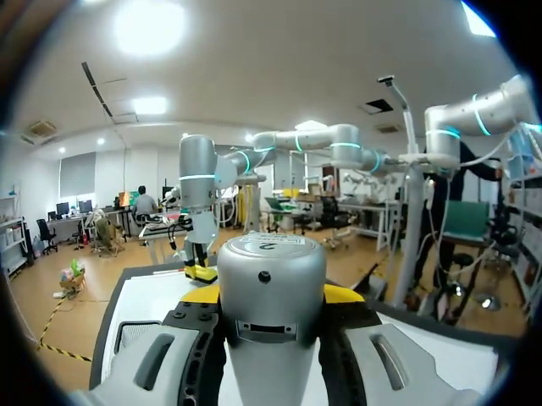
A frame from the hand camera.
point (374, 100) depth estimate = 2.341 metres
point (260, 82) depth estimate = 2.173 metres
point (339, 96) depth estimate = 2.461 metres
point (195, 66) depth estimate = 1.549 metres
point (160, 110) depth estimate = 2.397 metres
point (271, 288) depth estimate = 0.065 metres
